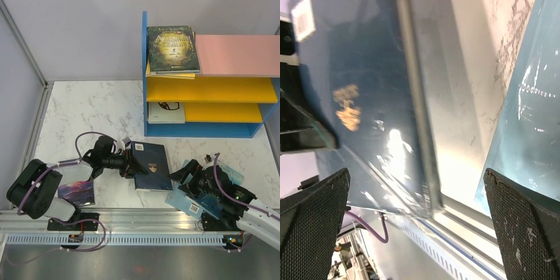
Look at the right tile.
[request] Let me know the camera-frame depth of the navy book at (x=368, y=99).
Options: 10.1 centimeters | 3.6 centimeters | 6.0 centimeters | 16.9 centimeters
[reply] 16.9 centimeters
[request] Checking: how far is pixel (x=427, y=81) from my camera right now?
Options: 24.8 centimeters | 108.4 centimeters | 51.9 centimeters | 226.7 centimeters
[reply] 24.8 centimeters
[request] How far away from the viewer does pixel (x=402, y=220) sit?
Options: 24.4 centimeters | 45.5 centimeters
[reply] 45.5 centimeters
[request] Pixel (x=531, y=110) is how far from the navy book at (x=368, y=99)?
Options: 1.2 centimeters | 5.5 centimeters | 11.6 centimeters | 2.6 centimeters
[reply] 11.6 centimeters
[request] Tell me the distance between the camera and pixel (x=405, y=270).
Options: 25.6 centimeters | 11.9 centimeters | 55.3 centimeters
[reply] 55.3 centimeters
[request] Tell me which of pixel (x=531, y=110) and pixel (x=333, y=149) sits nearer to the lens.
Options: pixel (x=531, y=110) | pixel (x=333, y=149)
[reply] pixel (x=531, y=110)
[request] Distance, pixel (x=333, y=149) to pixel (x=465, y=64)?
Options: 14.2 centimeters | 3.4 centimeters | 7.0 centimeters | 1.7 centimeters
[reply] 14.2 centimeters
